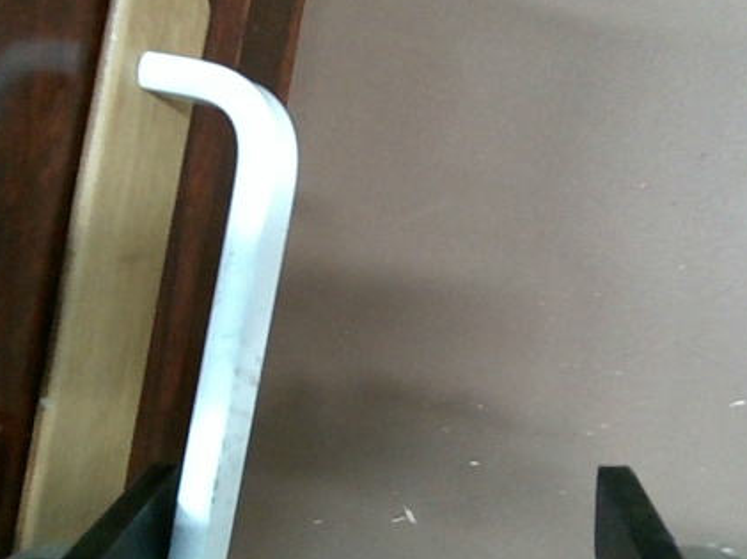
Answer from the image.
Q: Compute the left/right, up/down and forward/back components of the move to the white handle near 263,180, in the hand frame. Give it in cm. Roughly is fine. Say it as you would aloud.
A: Two centimetres to the left, eight centimetres up and three centimetres back.
